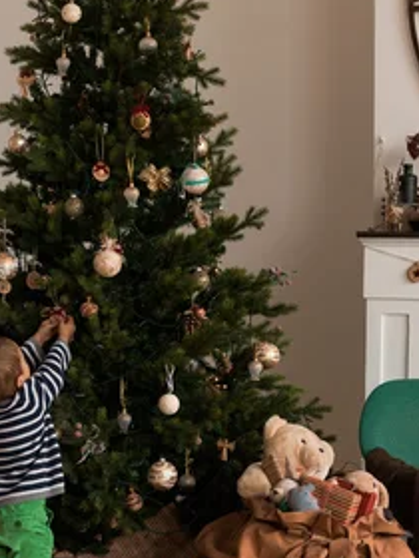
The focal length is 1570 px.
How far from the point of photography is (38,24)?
4.31 metres

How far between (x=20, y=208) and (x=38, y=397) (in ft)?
1.92

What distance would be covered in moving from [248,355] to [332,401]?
1627 mm

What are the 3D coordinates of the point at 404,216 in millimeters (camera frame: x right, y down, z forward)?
(644, -208, 5267)

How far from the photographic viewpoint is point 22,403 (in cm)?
387

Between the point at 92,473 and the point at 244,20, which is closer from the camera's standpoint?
the point at 92,473

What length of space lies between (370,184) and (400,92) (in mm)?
435

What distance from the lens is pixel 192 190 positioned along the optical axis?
414 cm

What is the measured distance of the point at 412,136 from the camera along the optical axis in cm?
541

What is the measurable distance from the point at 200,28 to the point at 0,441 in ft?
8.35

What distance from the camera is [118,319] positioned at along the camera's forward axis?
4.12 m

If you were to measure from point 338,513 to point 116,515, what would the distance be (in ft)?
1.93

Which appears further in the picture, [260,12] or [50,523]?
[260,12]

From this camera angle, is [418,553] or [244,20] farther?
[244,20]

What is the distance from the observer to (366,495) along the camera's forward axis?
13.1ft

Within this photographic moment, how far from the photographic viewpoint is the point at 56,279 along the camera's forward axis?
13.4 feet

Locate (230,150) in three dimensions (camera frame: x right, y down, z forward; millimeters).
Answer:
(79, -490, 6023)

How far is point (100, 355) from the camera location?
4143 mm

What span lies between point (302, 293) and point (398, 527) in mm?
1946

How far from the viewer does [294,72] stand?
590 centimetres

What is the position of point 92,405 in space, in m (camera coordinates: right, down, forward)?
(-0.31, 0.33, 4.10)
